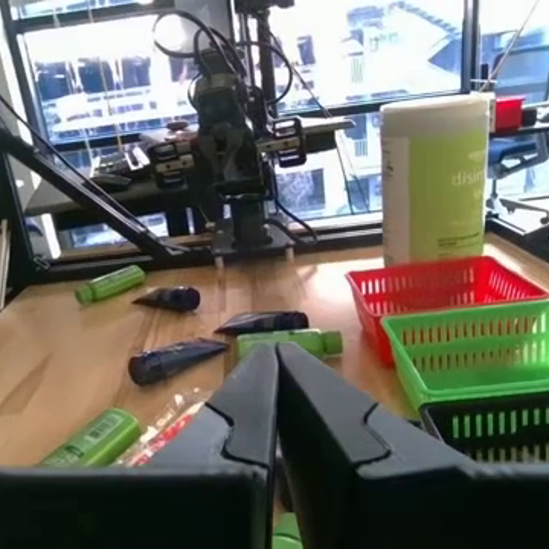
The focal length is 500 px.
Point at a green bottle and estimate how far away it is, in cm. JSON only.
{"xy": [113, 282], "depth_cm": 67.2}
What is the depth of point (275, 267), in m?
0.711
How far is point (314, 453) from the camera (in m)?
0.073
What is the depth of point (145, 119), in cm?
338.0
